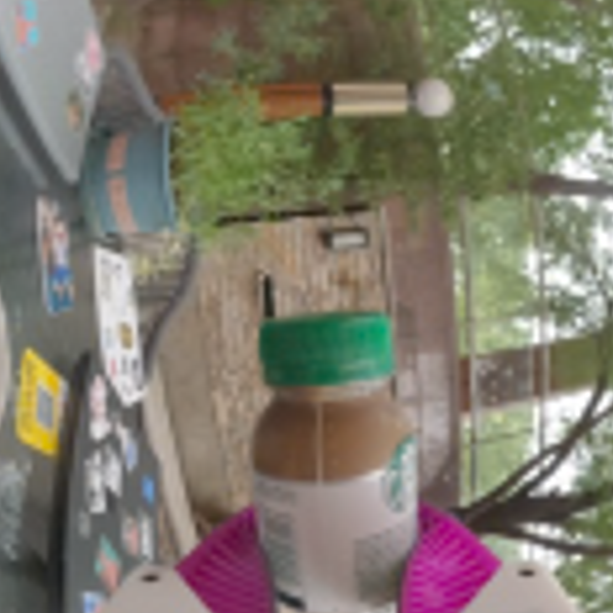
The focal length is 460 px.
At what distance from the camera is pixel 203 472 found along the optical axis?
136.33 inches

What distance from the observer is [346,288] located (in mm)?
3423

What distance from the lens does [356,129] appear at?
2790 mm

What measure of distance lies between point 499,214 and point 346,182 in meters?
1.24

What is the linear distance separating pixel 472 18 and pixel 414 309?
7.612ft

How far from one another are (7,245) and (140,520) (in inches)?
14.35

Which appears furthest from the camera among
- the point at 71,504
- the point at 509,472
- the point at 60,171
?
the point at 509,472

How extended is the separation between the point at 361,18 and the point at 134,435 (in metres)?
3.22

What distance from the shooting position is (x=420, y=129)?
283.5 centimetres

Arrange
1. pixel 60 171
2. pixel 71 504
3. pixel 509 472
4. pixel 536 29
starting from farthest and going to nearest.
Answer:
pixel 509 472, pixel 536 29, pixel 60 171, pixel 71 504

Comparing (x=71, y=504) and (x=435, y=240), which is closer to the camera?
(x=71, y=504)

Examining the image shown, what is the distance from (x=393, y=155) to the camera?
284.0cm

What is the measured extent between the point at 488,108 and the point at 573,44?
3.557ft

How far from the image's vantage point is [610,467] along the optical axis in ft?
10.53

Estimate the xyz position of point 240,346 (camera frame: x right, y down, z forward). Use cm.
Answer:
(-49.4, 29.2, 341.5)

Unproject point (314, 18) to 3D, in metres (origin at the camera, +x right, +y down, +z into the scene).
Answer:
(0.017, -1.595, 2.206)

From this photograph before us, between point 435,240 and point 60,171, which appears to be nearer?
point 60,171

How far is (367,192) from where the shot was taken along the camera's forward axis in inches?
116.73

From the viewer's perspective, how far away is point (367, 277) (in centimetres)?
342.5

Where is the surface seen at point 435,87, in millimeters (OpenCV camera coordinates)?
(731, -1279, 2398)

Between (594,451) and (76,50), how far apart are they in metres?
4.20

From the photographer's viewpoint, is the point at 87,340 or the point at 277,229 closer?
the point at 87,340

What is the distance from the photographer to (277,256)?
3381 mm
